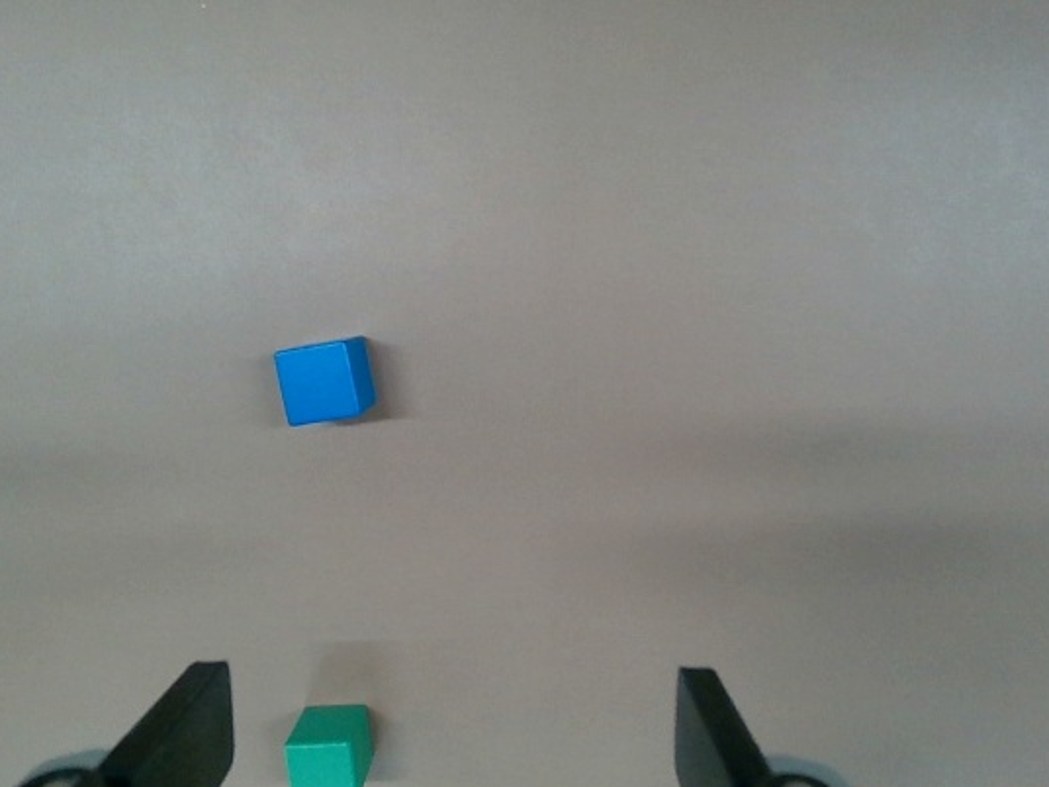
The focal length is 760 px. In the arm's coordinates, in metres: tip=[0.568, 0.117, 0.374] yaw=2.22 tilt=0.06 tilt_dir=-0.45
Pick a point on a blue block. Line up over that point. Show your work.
Blue block: at (325, 378)
Going straight down, the gripper lands at: (518, 418)
Offset right in the picture ≈ -0.122 m
Offset up in the picture ≈ 0.035 m
Picture right, in the arm's axes = (cos(yaw), sin(yaw)) = (cos(2.22), sin(2.22)) = (-0.605, 0.797)
Picture up, in the arm's axes = (-sin(yaw), cos(yaw)) = (-0.797, -0.605)
Move = offset right × picture right + offset up × picture up = -0.122 × (-0.605, 0.797) + 0.035 × (-0.797, -0.605) = (0.046, -0.118) m
Goal = tip + move = (0.568, 0.117) + (0.046, -0.118) = (0.614, -0.001) m
Length of the move = √(0.046² + (-0.118)²) = 0.127 m
Lined up already (within 0.02 m)? 0.127 ≥ 0.02, so no
